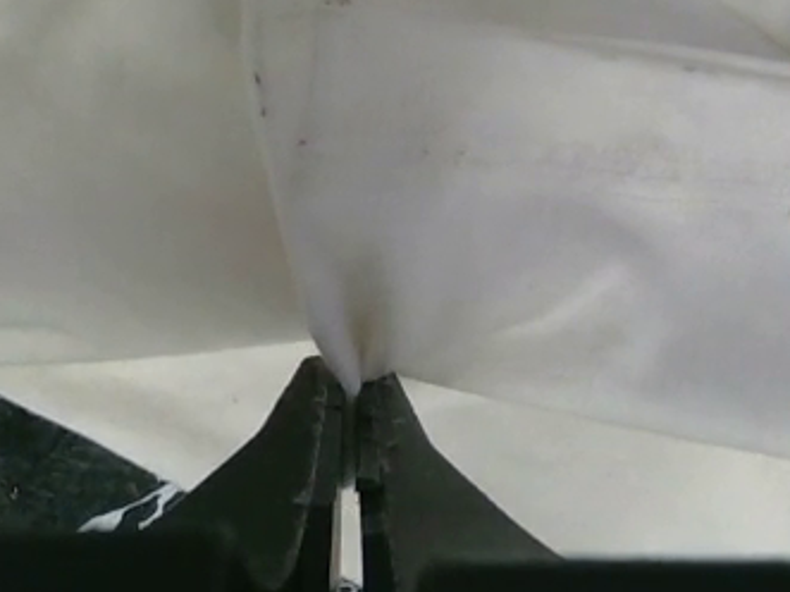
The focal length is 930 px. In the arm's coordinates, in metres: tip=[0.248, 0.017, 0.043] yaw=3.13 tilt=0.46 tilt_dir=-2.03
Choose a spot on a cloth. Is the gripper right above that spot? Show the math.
Cloth: pixel (626, 65)
Where the gripper would land: (327, 315)
Error right in the picture ≈ 0.048 m
Error up in the picture ≈ 0.047 m
Picture right, in the arm's axes = (cos(yaw), sin(yaw)) = (cos(3.13), sin(3.13)) = (-1.000, 0.012)
Picture up, in the arm's axes = (-sin(yaw), cos(yaw)) = (-0.012, -1.000)
Move = error right * picture right + error up * picture up = 0.048 * (-1.000, 0.012) + 0.047 * (-0.012, -1.000) = (-0.049, -0.046) m
Target = tip + move = (0.248, 0.017) + (-0.049, -0.046) = (0.199, -0.029) m
Length of the move = sqrt((-0.049)^2 + (-0.046)^2) = 0.067 m
Lined up (within 0.02 m)? 0.067 >= 0.02, so no
